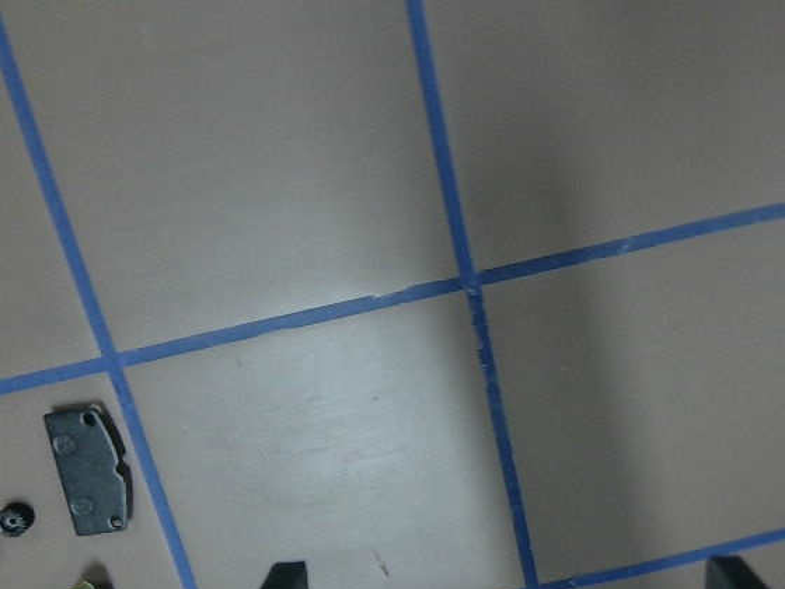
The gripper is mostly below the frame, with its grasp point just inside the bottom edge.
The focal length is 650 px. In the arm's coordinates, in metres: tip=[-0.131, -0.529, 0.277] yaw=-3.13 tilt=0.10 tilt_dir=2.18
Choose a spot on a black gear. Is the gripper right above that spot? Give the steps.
Black gear: at (17, 518)
Going straight down, the gripper lands at: (450, 345)
Offset right in the picture ≈ -0.297 m
Offset up in the picture ≈ -0.112 m
Picture right, in the arm's axes = (cos(yaw), sin(yaw)) = (cos(-3.13), sin(-3.13)) = (-1.000, -0.012)
Picture up, in the arm's axes = (-sin(yaw), cos(yaw)) = (0.012, -1.000)
Move = offset right · picture right + offset up · picture up = -0.297 · (-1.000, -0.012) + (-0.112) · (0.012, -1.000) = (0.296, 0.116) m
Goal = tip + move = (-0.131, -0.529) + (0.296, 0.116) = (0.165, -0.413) m
Length of the move = √(0.296² + 0.116²) = 0.318 m
Lined up (within 0.02 m)? 0.318 ≥ 0.02, so no
